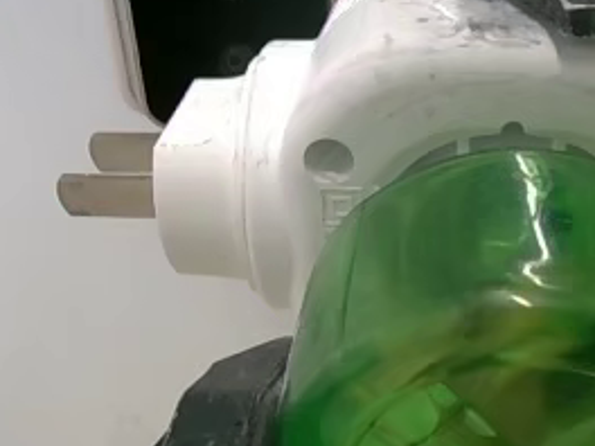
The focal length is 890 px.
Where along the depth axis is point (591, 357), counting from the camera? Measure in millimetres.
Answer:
65 mm
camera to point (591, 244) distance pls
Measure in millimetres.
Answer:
72 mm
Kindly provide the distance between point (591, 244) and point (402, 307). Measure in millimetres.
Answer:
17 mm
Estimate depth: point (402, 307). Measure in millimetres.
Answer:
71 mm
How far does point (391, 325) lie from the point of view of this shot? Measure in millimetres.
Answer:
69 mm
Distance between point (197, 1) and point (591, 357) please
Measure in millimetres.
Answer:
140 mm
